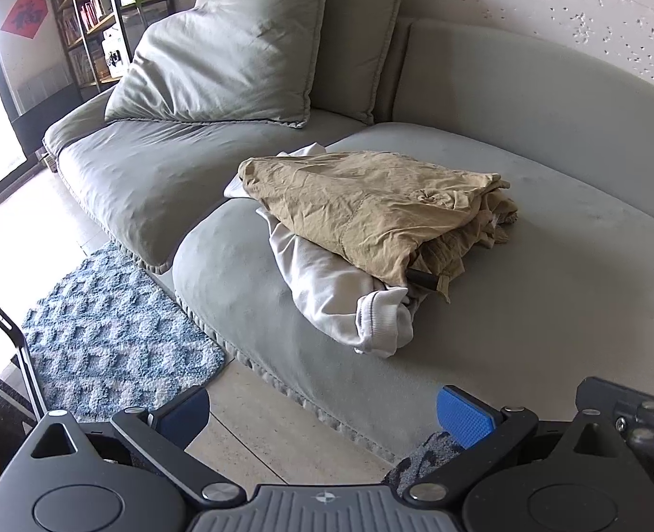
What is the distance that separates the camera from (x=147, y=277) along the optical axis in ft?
3.256

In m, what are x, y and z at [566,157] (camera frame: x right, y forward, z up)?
(0.479, 0.575, 0.233)

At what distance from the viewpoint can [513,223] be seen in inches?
17.27

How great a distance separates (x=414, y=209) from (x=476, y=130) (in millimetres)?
520

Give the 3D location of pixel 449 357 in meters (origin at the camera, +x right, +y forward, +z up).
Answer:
(0.109, 0.294, -0.080)

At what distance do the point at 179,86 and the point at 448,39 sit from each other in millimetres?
695

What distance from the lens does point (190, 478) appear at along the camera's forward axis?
0.195ft

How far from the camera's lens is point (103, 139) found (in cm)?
85.9

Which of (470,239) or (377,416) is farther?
(470,239)

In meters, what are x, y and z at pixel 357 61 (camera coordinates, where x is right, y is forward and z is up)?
(0.069, 0.716, 0.471)

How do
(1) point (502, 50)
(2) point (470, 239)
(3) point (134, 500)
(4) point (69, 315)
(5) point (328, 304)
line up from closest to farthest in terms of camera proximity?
(3) point (134, 500), (5) point (328, 304), (2) point (470, 239), (1) point (502, 50), (4) point (69, 315)

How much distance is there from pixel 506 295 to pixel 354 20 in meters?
0.699

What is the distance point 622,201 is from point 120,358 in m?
1.249

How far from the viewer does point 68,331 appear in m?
0.908

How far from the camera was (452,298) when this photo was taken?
1.129 feet

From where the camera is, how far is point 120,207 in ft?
1.946

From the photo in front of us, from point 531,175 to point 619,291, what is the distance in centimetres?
27.9

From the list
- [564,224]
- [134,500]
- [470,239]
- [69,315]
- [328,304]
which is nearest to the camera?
[134,500]

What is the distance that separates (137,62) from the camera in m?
0.925

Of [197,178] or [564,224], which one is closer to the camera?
[564,224]

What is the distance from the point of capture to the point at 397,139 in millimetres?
657

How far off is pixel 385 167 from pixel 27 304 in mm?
1409

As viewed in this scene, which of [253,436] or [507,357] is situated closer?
[507,357]
